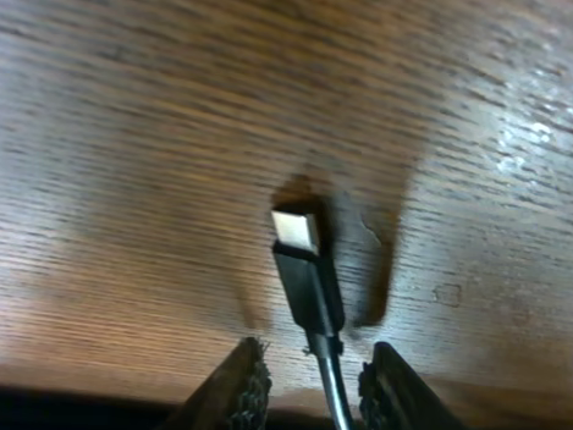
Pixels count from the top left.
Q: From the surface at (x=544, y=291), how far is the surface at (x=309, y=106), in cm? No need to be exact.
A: roughly 7 centimeters
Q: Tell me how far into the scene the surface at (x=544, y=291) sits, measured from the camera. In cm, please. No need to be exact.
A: Estimated at 8 centimeters.
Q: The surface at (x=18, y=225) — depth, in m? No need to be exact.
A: Estimated at 0.07 meters.
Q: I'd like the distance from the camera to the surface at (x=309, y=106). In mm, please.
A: I'd say 54 millimeters.
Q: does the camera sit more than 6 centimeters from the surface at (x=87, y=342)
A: Yes
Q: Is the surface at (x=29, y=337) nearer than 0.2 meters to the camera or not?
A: Yes
